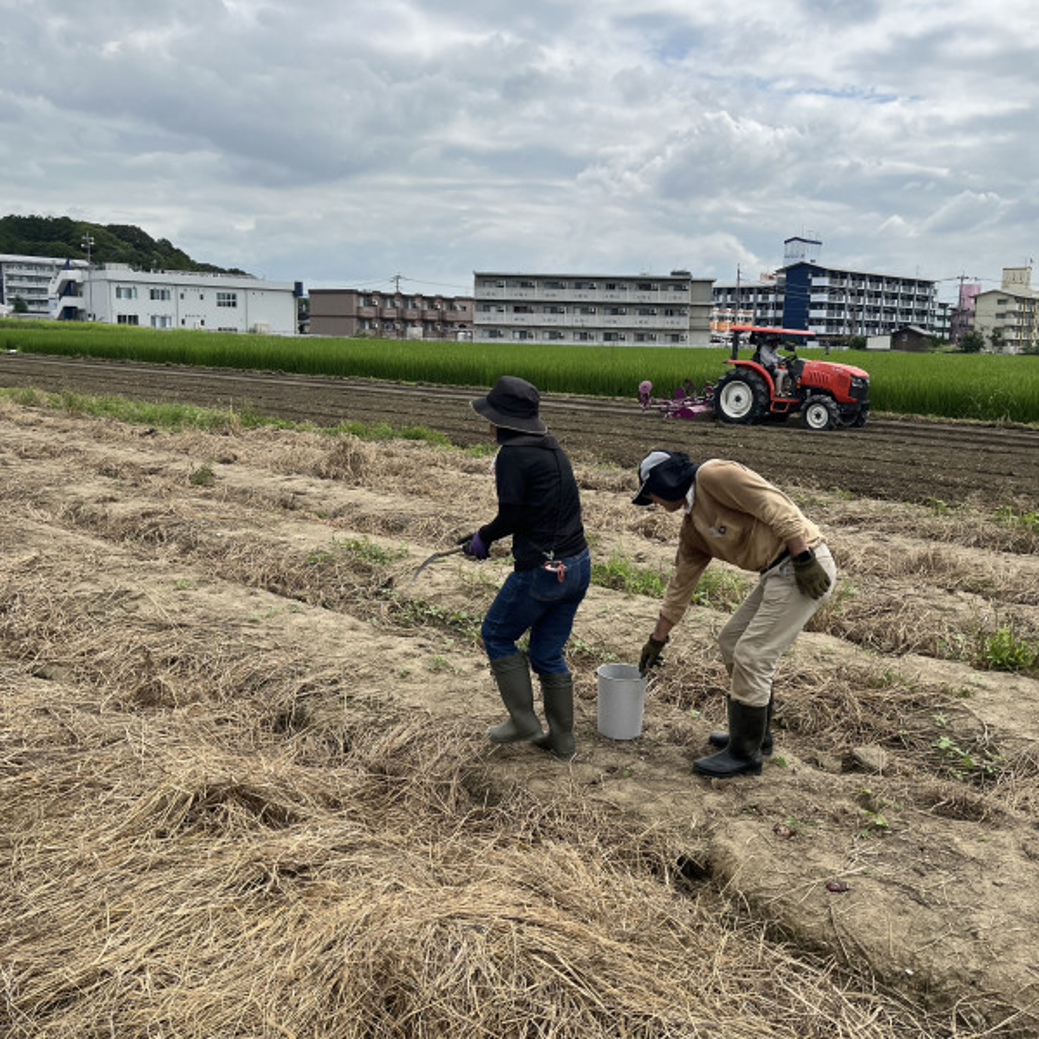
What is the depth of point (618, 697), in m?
4.422
